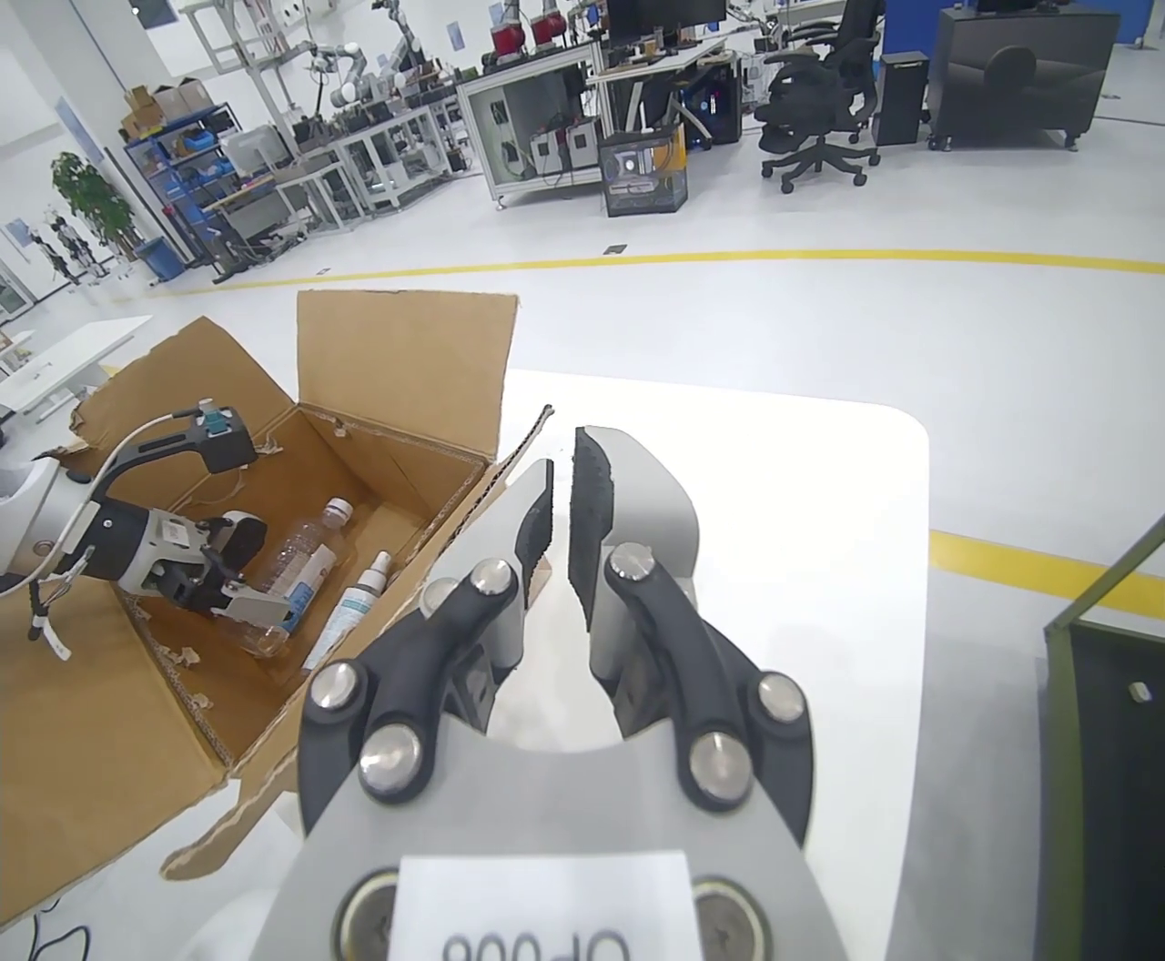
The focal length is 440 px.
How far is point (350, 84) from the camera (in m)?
4.004
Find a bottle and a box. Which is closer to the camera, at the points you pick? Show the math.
Bottle: pixel (297, 569), depth ≈ 45.5 cm
Box: pixel (131, 729), depth ≈ 23.3 cm
Compare the depths: 23.3 < 45.5
Answer: box
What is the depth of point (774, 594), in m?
0.362
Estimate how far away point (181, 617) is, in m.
0.363
